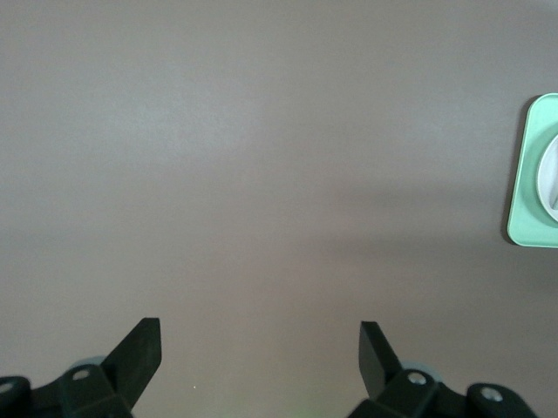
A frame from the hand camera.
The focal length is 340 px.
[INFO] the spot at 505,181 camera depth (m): 0.60
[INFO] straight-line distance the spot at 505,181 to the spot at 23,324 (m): 0.95
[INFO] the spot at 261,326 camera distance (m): 0.65
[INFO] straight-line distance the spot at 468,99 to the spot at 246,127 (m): 0.39
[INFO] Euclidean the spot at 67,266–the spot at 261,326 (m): 0.39
